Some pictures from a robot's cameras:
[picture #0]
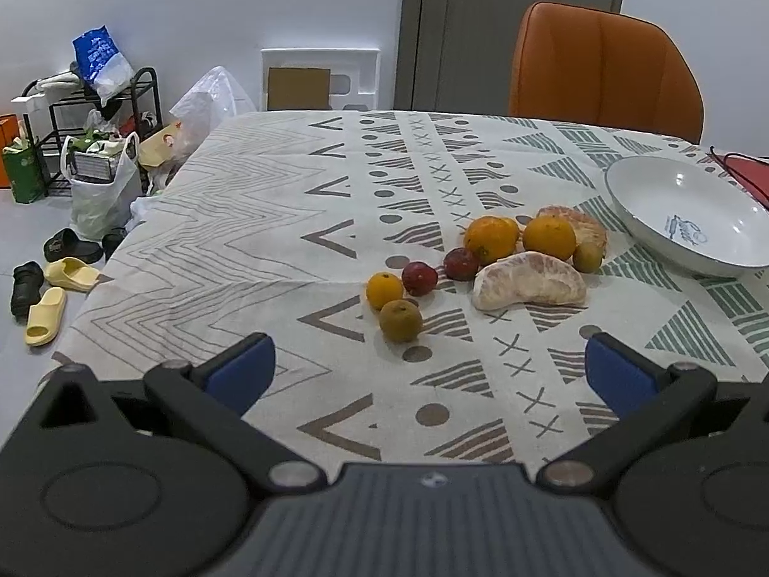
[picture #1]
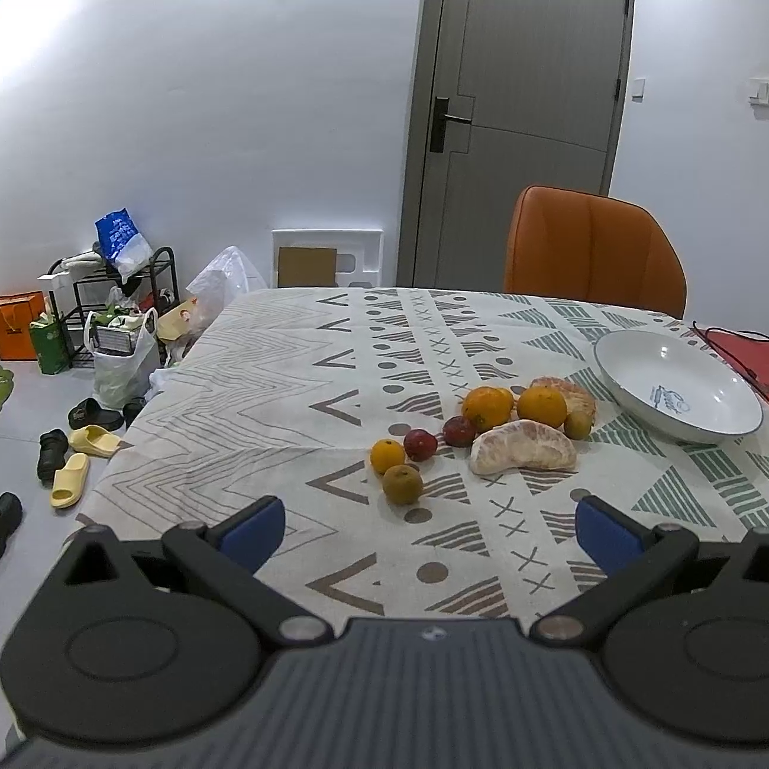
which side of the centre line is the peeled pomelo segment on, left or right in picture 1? Right
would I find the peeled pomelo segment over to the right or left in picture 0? Right
